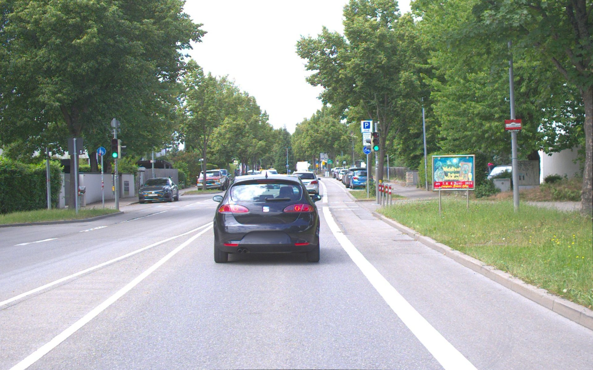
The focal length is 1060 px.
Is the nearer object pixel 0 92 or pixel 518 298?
pixel 518 298

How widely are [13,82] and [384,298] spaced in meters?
27.2

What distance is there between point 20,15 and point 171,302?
26.7m

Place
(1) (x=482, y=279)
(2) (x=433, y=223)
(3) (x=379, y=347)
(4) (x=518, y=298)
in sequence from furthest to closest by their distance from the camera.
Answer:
1. (2) (x=433, y=223)
2. (1) (x=482, y=279)
3. (4) (x=518, y=298)
4. (3) (x=379, y=347)

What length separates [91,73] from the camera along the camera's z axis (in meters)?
37.0

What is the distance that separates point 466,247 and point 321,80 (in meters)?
35.8

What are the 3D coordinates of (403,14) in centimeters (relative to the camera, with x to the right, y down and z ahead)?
(560, -852, 5434)

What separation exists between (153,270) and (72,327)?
18.5 ft

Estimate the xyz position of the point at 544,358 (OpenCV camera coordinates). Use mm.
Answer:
(2046, 1438, 8646)

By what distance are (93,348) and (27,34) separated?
30.3 meters

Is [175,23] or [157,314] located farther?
[175,23]

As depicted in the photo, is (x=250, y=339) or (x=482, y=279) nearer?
(x=250, y=339)

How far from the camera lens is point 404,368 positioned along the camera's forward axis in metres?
8.13

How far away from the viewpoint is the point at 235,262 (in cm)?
1687

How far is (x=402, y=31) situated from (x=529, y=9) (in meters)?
31.8

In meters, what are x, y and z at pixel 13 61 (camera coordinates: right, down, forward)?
(-9.69, -4.10, 36.47)

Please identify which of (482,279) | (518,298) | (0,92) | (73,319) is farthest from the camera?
(0,92)

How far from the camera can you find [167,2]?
38.0 metres

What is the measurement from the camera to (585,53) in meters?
22.7

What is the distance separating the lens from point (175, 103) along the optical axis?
68.9 m

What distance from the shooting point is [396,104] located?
54.4m

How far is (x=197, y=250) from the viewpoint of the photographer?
1953 cm

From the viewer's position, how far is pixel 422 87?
170 ft
